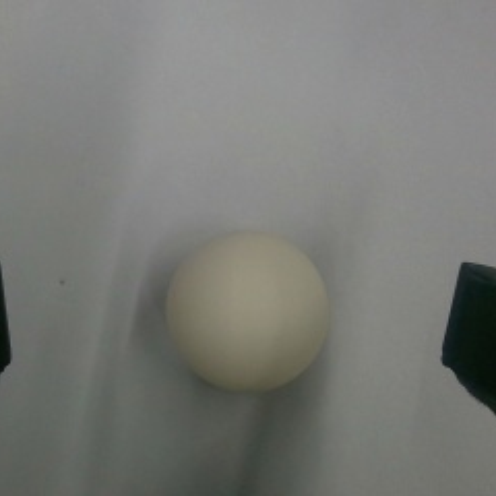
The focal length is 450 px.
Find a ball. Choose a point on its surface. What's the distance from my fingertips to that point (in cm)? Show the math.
Where the fingertips would meet: at (224, 278), depth ≈ 11.4 cm
Ball: at (244, 308), depth ≈ 10.1 cm
Forward = object depth - fingertip depth = 10.1 - 11.4 = -1.3 cm
Right of the fingertips ≈ 0.4 cm
Down from the fingertips ≈ 0.6 cm
Straight-line distance = sqrt(forward^2 + right^2 + down^2) = sqrt((-1.3)^2 + 0.4^2 + 0.6^2) = 1.5 cm
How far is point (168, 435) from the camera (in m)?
0.137
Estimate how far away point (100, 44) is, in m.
0.151
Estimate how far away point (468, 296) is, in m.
0.075
